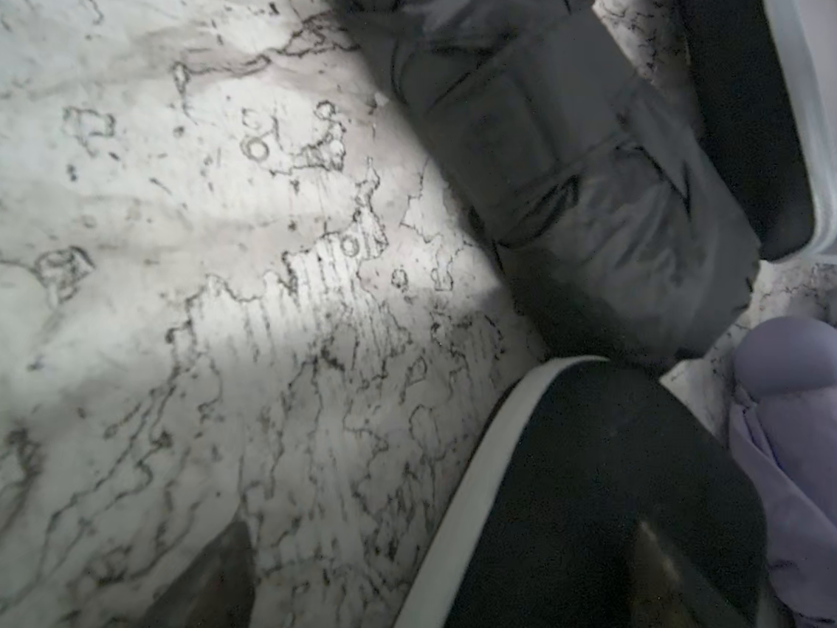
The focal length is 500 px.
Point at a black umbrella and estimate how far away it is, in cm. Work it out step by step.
Location: (621, 239)
Edge pixels: (420, 135), (605, 29)
Size in the image = sqrt((605 - 420)^2 + (135 - 29)^2) = 213 px
Physical size ≈ 5.3 cm
Distance from the camera = focal length * physical size / size in the image = 500 * 5.3 / 213 = 12.4 cm
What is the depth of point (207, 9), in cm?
11.5
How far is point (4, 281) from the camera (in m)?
0.085
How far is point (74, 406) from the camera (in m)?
0.087
